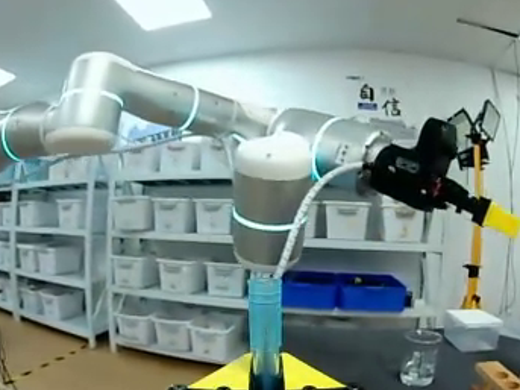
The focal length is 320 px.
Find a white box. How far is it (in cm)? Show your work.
Location: (344, 216)
Endpoints: (326, 220), (367, 220)
Size in the image = 367 − 326 = 41 px
True size ≈ 25.5 cm
Distance from the camera = focal length × true size ÷ size in the image = 320 × 25.5 ÷ 41 = 199.0 cm
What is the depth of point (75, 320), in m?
2.468
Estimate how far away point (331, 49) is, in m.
2.408
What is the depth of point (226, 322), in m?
2.193
